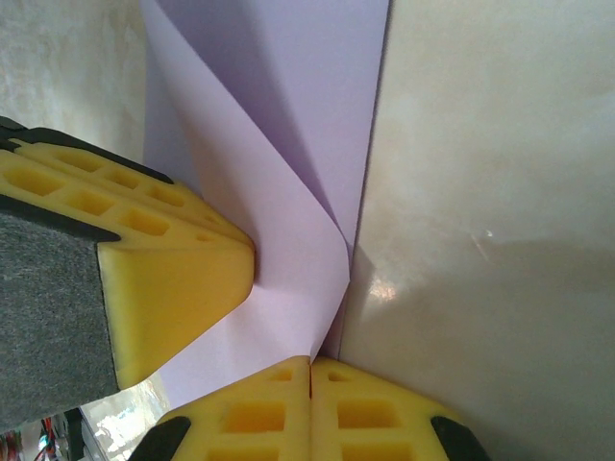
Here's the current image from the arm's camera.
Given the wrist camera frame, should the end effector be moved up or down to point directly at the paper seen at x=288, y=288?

up

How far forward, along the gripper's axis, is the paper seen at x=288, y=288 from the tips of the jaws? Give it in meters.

0.012

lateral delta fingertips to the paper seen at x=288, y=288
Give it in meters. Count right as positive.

-0.005

